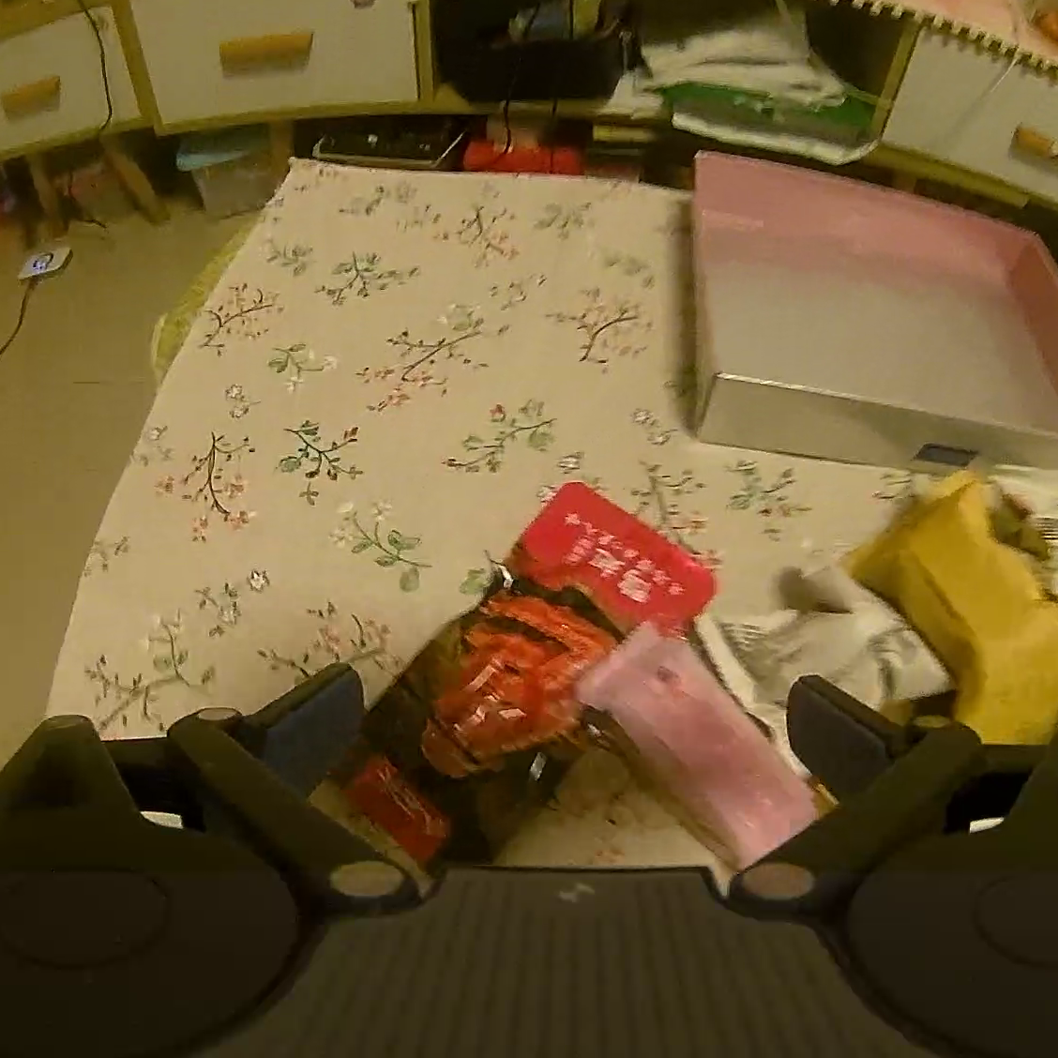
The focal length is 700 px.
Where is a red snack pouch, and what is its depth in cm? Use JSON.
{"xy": [466, 744], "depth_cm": 23.4}
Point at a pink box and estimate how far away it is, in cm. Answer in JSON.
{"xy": [868, 324], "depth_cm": 36.0}
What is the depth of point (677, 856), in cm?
22.1
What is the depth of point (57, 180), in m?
0.805
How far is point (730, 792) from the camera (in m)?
0.210
